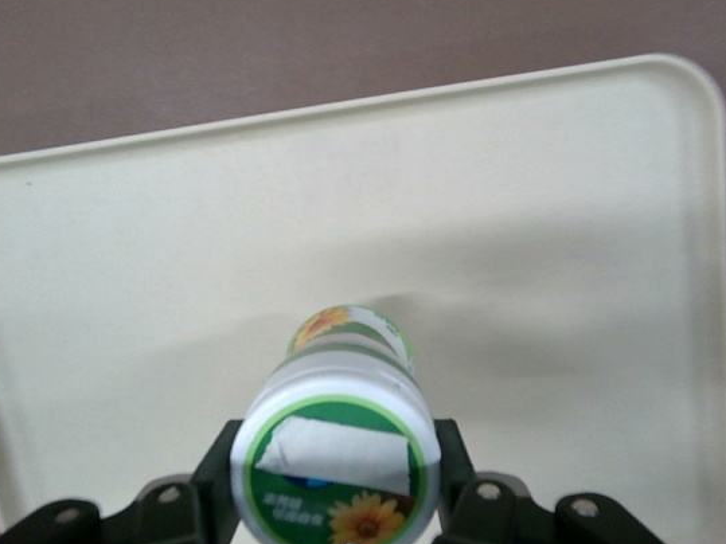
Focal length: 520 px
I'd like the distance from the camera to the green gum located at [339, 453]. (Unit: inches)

5.0

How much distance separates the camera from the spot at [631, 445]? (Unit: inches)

10.4

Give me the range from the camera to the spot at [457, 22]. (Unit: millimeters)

234

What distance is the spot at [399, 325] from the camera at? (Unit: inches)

10.2

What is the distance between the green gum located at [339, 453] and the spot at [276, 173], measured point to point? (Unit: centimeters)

15.8

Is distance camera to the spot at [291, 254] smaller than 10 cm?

no

